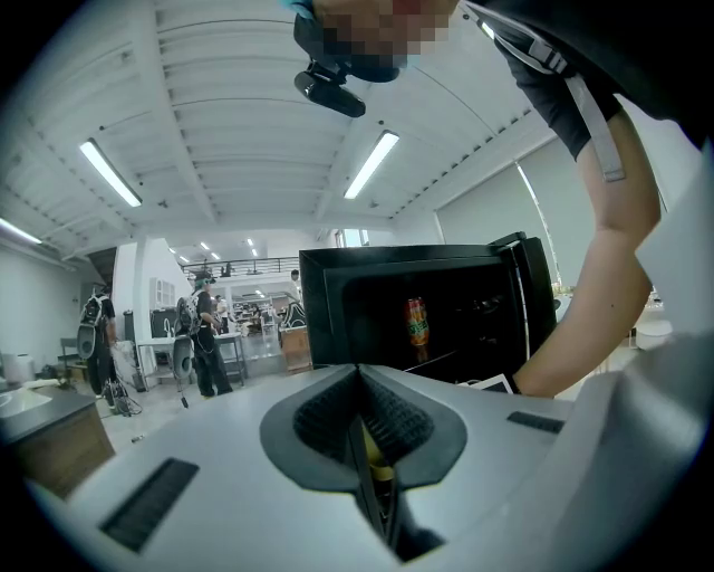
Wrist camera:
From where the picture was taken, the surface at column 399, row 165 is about 2.5 m away.
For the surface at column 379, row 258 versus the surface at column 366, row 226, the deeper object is the surface at column 366, row 226.
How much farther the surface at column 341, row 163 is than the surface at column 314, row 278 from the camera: 2.2 m.
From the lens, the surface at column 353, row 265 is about 0.2 m away.
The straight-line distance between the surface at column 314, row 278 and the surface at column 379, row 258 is 0.1 m.
